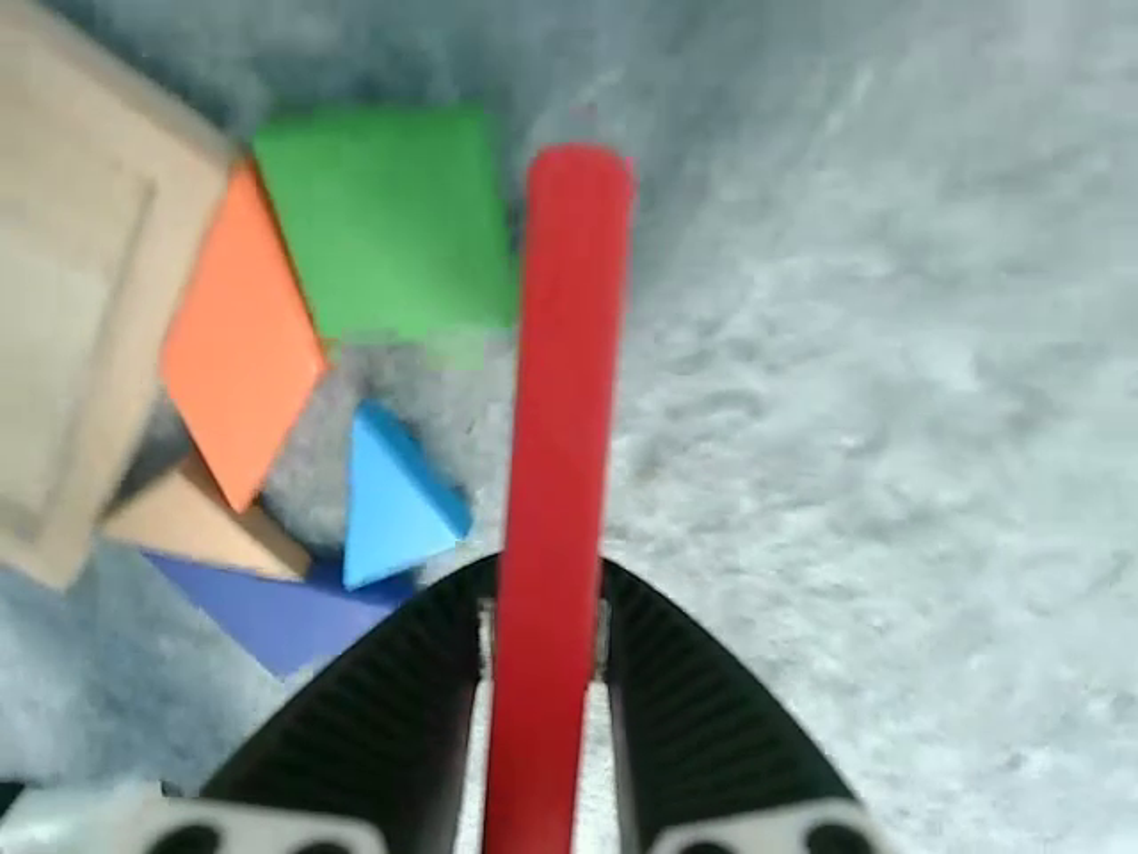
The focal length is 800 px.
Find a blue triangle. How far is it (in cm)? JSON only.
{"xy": [409, 516], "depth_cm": 15.9}
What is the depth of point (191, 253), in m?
0.135
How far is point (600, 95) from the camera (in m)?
0.120
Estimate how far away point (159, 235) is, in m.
0.135
